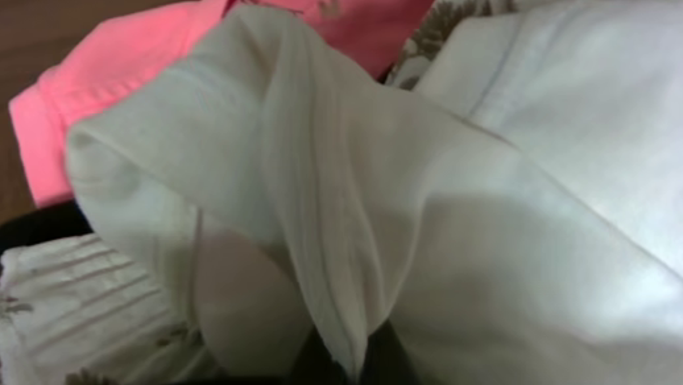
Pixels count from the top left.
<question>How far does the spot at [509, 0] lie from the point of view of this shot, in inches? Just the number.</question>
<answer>5.0</answer>
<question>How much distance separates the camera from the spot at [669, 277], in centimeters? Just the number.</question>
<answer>8.9</answer>
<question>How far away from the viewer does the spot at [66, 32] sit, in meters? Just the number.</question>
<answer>0.192</answer>
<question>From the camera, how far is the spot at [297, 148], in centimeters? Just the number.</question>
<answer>8.3</answer>
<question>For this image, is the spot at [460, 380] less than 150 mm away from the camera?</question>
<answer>yes</answer>
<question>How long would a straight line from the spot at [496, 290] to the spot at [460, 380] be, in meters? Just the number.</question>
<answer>0.022</answer>
